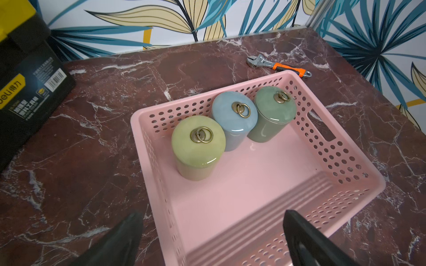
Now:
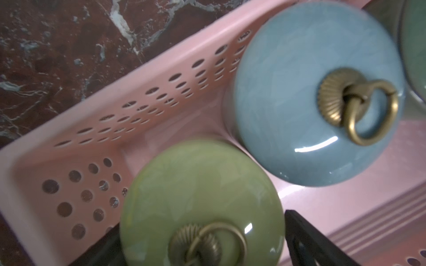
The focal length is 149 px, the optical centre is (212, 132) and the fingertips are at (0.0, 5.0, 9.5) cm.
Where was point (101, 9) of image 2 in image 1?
[161, 90]
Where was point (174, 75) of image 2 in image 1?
[186, 105]
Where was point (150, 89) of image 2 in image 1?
[177, 107]
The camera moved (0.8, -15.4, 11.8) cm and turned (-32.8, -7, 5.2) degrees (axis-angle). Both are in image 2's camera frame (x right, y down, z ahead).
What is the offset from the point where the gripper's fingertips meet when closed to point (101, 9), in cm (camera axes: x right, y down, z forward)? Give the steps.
Same point in image 1: (161, 90)
Lens distortion: small
Without the rotation = (161, 90) rotated by (32.8, 7, -5.2) degrees = (154, -24)
Disparity in x = 154 - 101 = 53 px
Pixels from centre = 154 - 212 = -58 px
Depth = (focal length × move right - pixels from centre × move ahead) / disparity = (149 × 0.8 - (-58) × 11.8) / 53 = (119.2 - (-684.4)) / 53 = 803.6 / 53 = 15.2 cm
Right of the camera ≈ -11.3 cm
Down from the camera ≈ -11.8 cm
From the fingertips = (right, down, depth) - fingertips = (-11.3, -11.8, 15.2) - (0.0, 5.0, 9.5) = (-11.3, -16.8, 5.7) cm
Between the fingers? no
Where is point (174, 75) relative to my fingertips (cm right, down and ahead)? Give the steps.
Same point in image 1: (186, 105)
Lens distortion: small
Without the rotation = (186, 105) rotated by (32.8, 7, -5.2) degrees = (192, -3)
Disparity in y = -3 - 75 = -78 px
Pixels from centre = -3 - 132 = -135 px
Depth = (focal length × move down - pixels from centre × move ahead) / disparity = (149 × (-15.4) - (-135) × 11.8) / (-78) = (-2294.6 - (-1593)) / (-78) = -701.6 / (-78) = 9.0 cm
Right of the camera ≈ -2.3 cm
Down from the camera ≈ -3.2 cm
From the fingertips = (right, down, depth) - fingertips = (-2.3, -3.2, 9.0) - (0.0, 5.0, 9.5) = (-2.3, -8.2, -0.5) cm
Between the fingers? no
